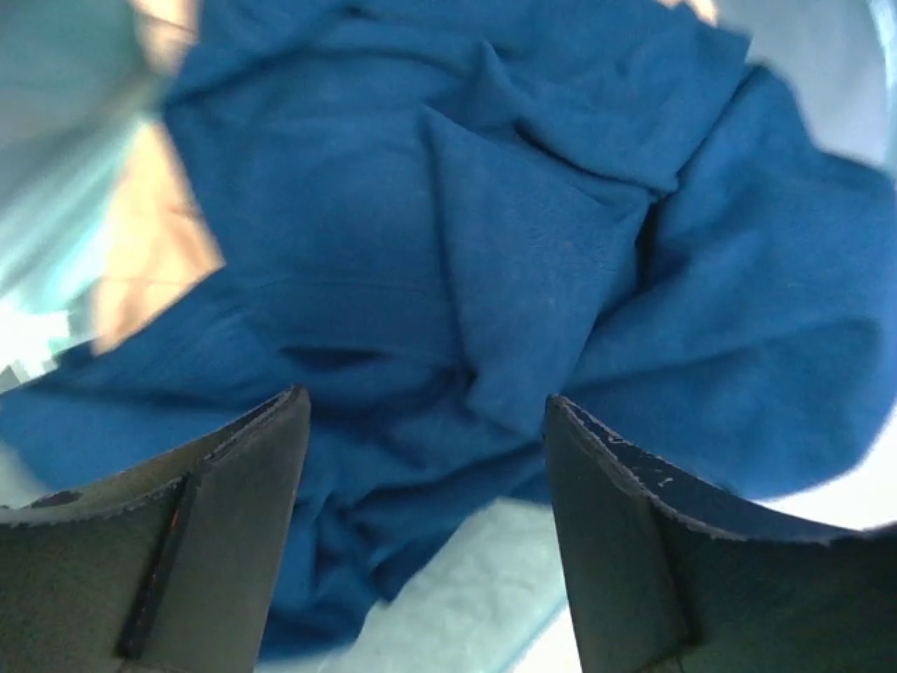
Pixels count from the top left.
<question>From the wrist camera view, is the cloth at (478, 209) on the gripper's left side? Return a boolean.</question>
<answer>false</answer>
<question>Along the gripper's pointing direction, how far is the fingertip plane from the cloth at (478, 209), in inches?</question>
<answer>3 in</answer>
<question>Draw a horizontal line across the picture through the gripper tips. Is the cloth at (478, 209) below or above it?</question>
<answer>above</answer>
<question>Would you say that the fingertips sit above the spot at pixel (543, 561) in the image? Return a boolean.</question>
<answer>true</answer>
